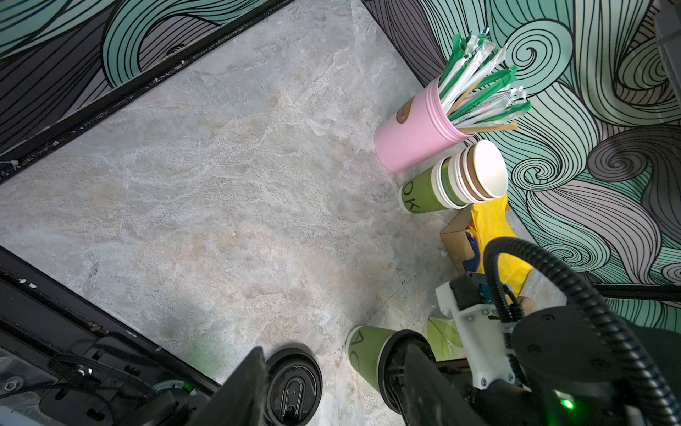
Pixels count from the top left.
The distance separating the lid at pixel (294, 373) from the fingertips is 0.27 meters.
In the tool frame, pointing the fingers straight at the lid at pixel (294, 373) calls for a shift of 0.05 meters to the left and 0.23 meters down.
